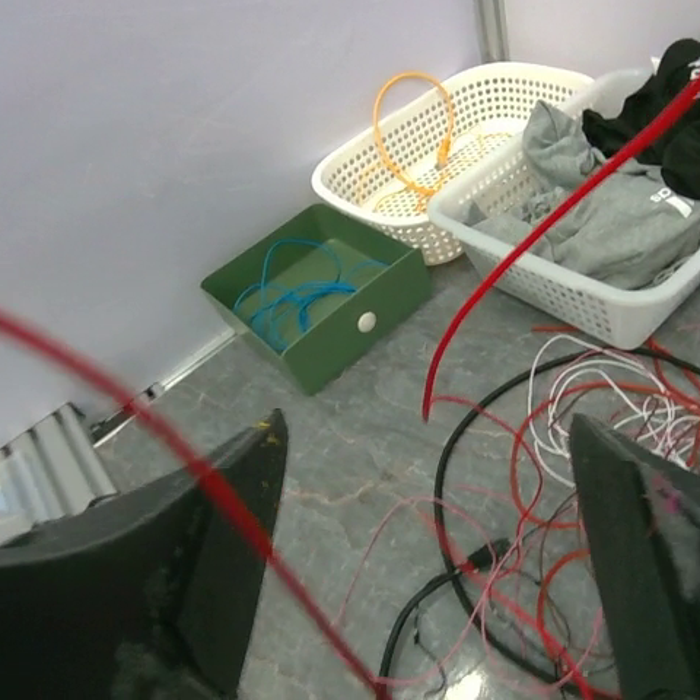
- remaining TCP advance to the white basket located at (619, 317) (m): 0.24
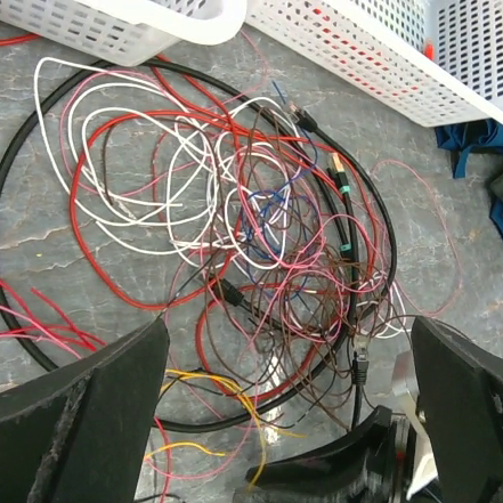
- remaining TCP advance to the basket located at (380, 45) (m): 0.32
